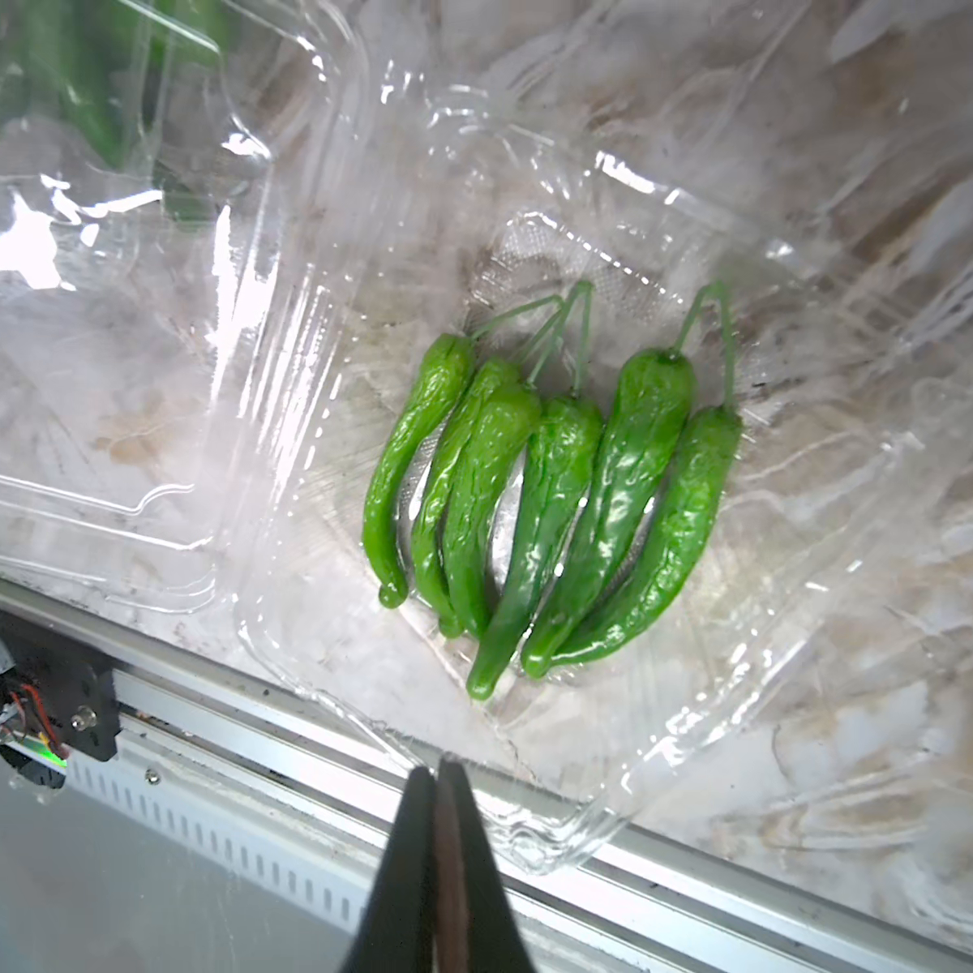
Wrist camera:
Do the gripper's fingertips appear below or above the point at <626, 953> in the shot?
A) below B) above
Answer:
B
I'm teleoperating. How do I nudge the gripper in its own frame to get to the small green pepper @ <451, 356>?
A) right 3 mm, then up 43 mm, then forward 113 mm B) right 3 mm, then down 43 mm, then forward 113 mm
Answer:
A
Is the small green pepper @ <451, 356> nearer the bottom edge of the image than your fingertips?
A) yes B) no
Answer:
B
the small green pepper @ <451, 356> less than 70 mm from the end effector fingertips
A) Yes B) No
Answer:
B
